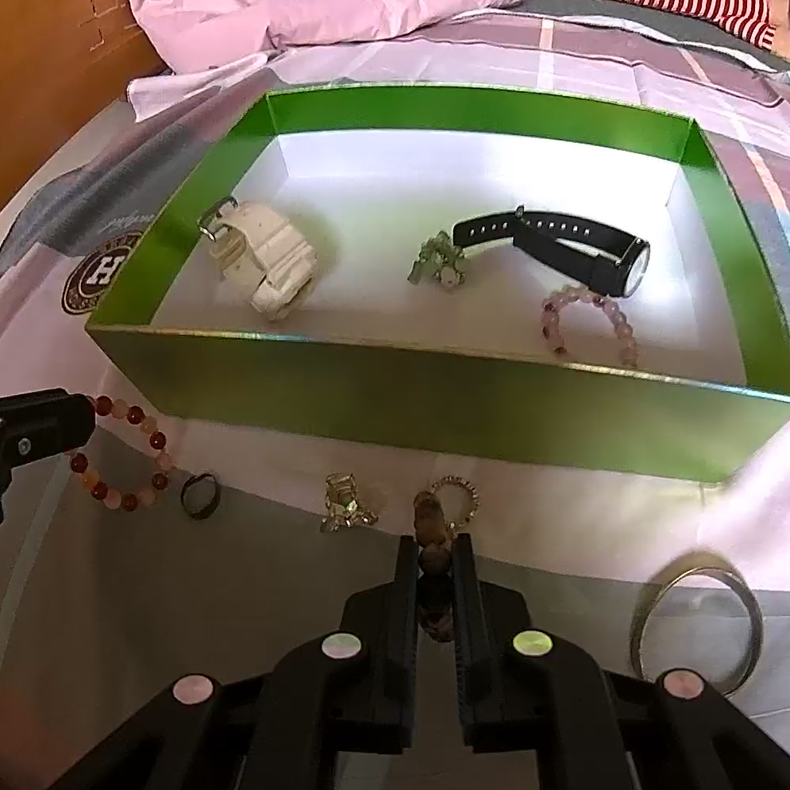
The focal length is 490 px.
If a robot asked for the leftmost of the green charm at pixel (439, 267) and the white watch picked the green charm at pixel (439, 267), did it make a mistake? yes
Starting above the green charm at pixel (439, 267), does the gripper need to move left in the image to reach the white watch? yes
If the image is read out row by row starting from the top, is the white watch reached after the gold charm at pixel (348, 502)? no
